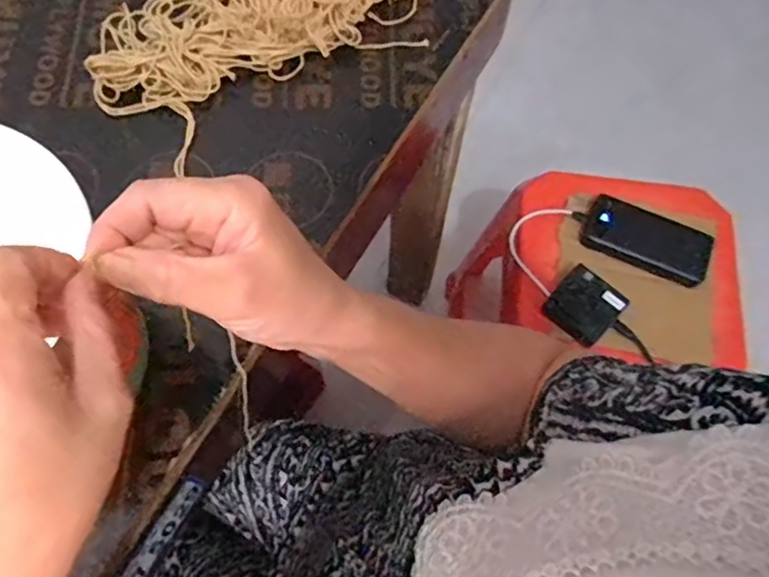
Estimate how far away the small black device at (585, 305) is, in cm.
74.7
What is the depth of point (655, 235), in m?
0.79
